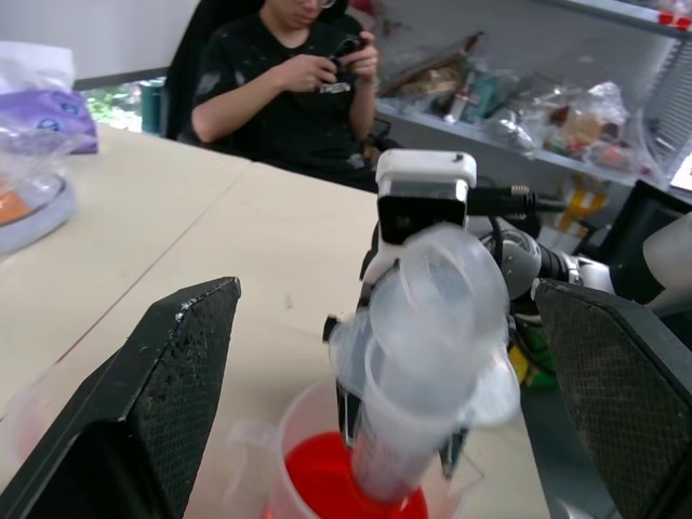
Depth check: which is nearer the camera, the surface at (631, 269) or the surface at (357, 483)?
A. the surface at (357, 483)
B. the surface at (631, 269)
A
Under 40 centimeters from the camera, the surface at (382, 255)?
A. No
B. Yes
B
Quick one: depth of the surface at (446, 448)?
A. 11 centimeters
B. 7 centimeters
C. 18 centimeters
C
